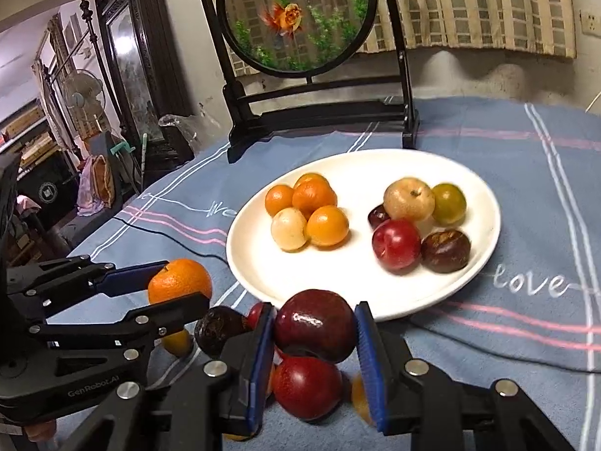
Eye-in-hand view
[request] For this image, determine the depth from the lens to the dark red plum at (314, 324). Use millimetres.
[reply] 102 millimetres
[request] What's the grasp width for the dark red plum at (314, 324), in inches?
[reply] 1.2 inches
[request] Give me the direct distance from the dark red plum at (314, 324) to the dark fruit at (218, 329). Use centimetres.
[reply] 14.1 centimetres
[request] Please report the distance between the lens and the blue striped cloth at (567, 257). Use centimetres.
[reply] 19.2 centimetres
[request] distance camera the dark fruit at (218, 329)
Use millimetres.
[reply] 214 millimetres
